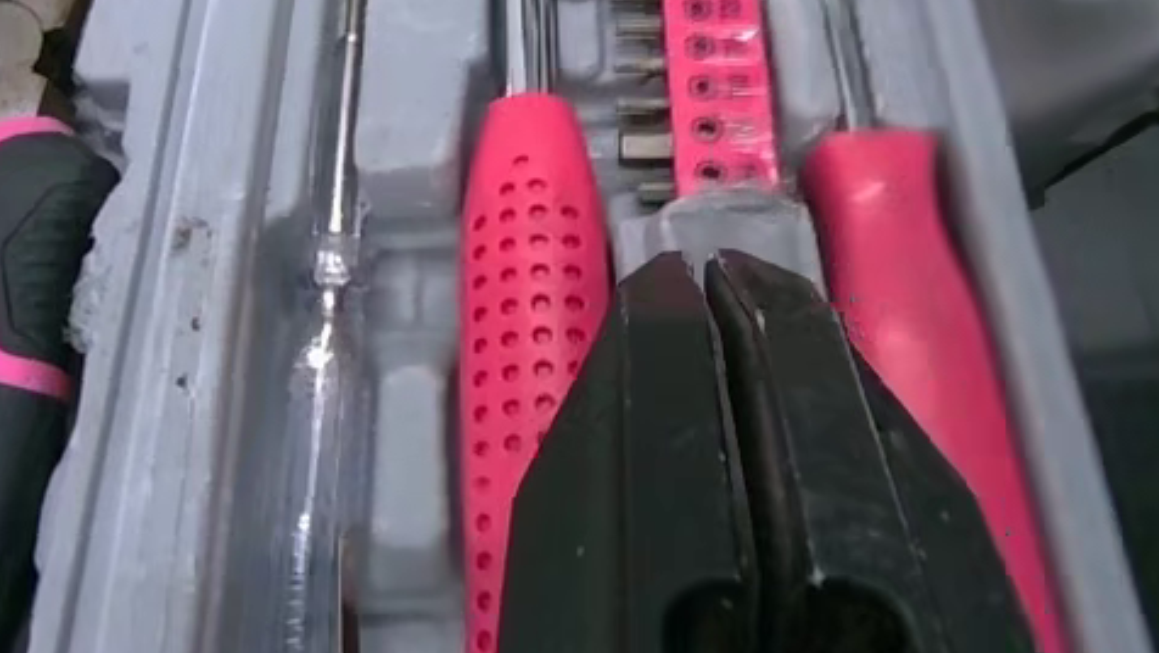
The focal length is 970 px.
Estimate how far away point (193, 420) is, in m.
0.122
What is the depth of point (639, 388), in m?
0.070
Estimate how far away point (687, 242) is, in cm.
13.7
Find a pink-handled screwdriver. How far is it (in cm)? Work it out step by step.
Position in the image: (904, 300)
Edge pixels: (826, 269), (950, 235)
Span in pixels = sqrt((950 - 826)**2 + (269 - 235)**2) = 129 px
Actual span ~ 1.9 cm
Depth = focal length * actual span / span in pixels = 970 * 1.9 / 129 = 14.3 cm
